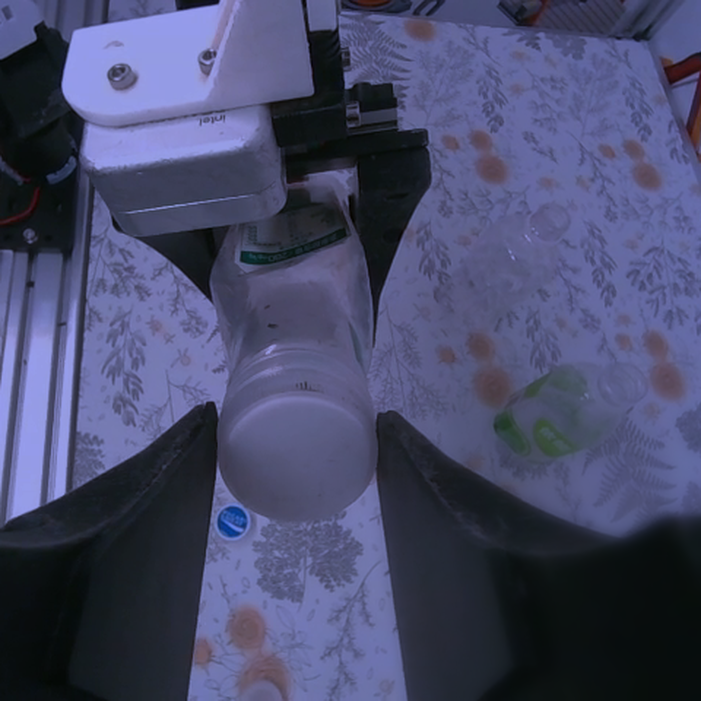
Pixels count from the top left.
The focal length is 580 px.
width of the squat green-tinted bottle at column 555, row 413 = 6cm
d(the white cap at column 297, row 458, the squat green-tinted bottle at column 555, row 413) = 35cm
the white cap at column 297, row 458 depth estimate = 14cm
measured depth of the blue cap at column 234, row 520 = 46cm
